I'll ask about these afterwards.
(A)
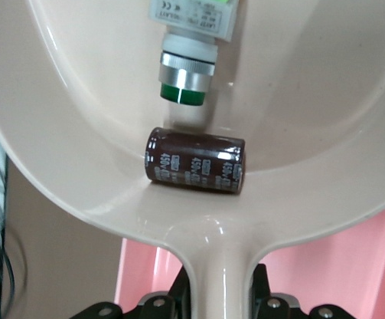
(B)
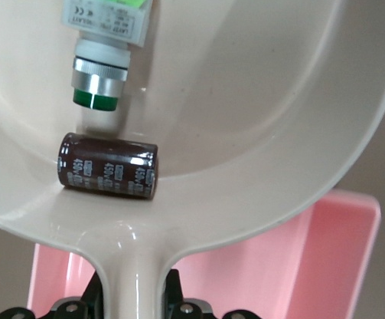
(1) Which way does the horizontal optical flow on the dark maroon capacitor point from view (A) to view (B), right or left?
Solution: left
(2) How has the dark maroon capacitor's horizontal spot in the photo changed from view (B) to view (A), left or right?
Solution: right
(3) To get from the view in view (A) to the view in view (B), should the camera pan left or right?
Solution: right
